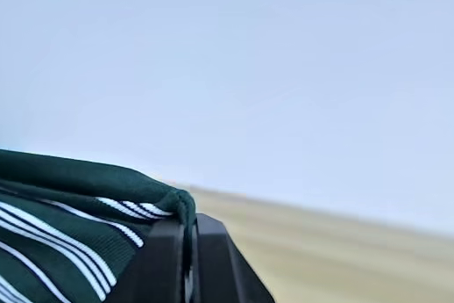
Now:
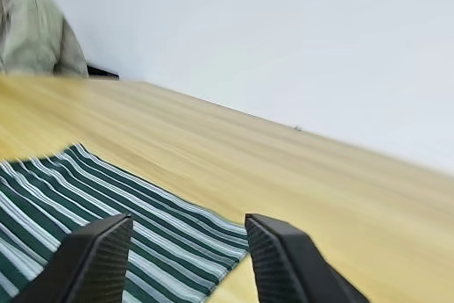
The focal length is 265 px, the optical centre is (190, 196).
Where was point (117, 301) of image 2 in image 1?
on the gripper
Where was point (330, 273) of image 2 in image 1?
on the gripper
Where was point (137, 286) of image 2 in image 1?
out of view
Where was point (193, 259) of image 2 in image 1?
out of view
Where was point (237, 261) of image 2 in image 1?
out of view
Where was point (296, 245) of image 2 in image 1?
on the gripper
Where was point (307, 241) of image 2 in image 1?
on the gripper
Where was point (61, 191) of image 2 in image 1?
out of view
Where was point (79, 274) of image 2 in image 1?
on the gripper
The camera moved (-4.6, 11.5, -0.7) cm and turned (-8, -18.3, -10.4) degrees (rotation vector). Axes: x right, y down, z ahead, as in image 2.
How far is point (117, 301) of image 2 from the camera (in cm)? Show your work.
In image 1: it moves with the camera, so can't triangulate
Depth by eye ≈ 8.6 cm
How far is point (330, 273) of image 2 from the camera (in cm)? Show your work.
In image 1: it moves with the camera, so can't triangulate
Depth by eye ≈ 6.2 cm
